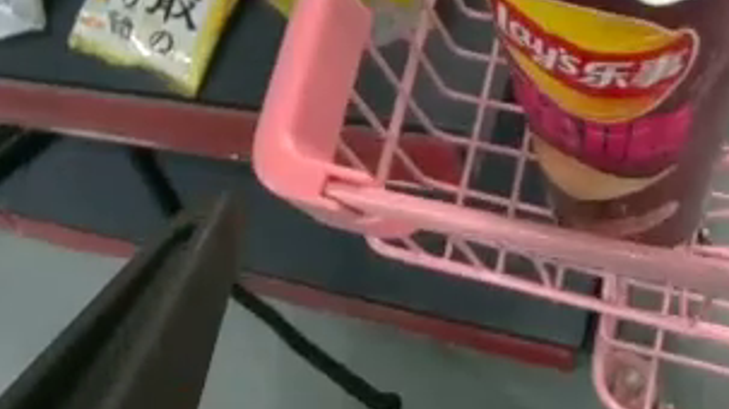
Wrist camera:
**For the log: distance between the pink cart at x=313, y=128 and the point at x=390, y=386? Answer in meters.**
0.793 m

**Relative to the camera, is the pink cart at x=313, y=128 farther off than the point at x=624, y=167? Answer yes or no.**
yes

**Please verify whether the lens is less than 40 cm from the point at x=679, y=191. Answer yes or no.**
yes

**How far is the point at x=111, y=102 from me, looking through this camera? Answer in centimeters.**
61.8 cm

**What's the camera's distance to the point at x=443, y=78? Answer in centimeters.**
48.6 cm

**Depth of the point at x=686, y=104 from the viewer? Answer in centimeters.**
18.2 cm

